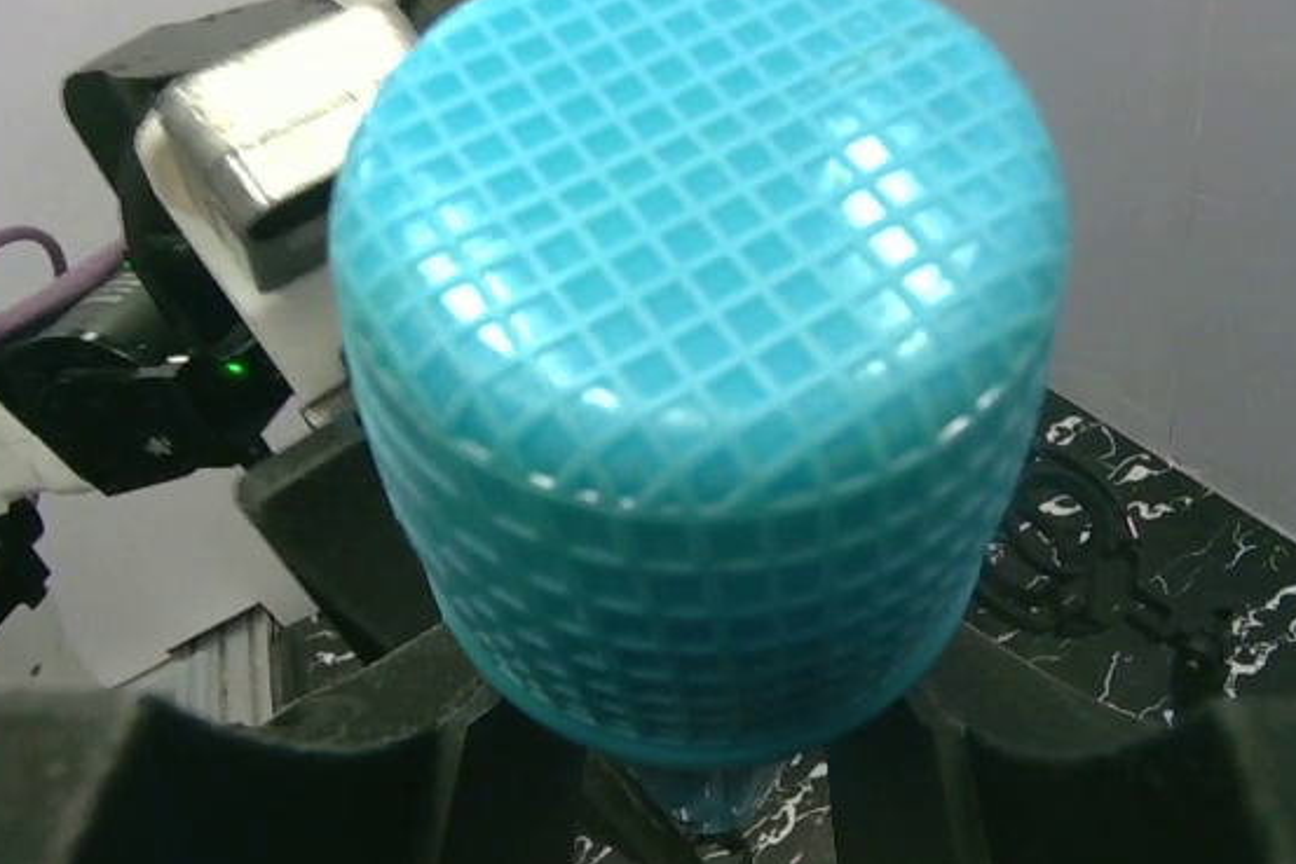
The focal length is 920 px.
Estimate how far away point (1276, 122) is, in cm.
51.7
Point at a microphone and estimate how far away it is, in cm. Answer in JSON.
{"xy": [704, 242], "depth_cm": 5.9}
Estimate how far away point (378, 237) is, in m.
0.060
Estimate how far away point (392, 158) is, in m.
0.063
